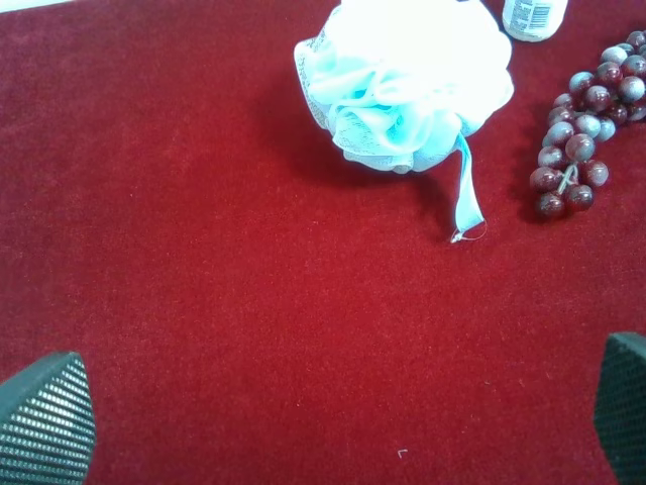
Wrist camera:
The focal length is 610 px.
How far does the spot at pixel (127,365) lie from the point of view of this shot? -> Around 15.4 inches.
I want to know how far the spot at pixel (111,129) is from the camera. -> Around 20.0 inches.
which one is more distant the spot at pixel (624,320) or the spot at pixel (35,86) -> The spot at pixel (35,86).
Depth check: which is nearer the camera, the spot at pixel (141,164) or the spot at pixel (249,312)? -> The spot at pixel (249,312).
